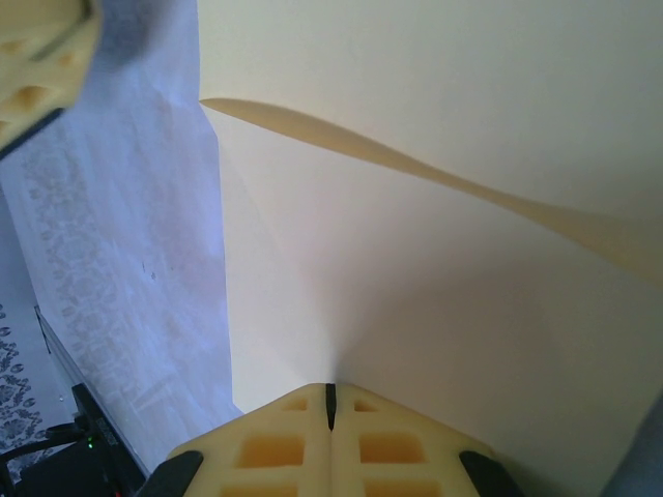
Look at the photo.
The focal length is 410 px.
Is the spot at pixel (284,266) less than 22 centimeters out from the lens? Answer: Yep
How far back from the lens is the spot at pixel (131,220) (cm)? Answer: 16.7 centimeters
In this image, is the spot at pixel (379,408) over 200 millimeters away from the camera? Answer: Nope
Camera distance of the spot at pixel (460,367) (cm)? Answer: 6.7 centimeters
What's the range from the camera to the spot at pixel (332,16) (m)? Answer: 0.067 meters
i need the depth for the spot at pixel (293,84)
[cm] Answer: 7.7 centimeters
